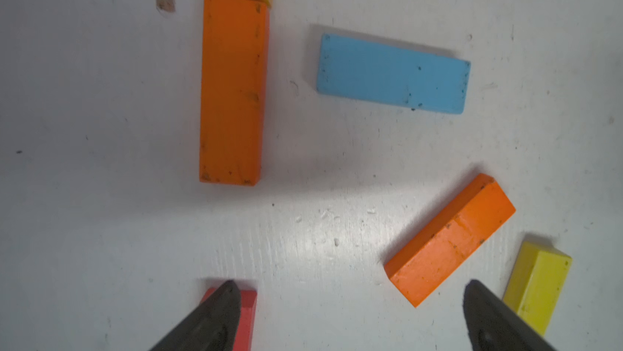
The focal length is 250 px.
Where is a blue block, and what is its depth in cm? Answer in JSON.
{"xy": [369, 71], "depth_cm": 13.7}
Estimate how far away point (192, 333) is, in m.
0.065
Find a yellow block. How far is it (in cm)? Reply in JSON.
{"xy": [540, 272], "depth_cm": 16.8}
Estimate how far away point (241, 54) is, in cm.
12.6
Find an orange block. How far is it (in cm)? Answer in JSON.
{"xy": [480, 209], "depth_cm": 15.7}
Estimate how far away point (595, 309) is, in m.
0.195
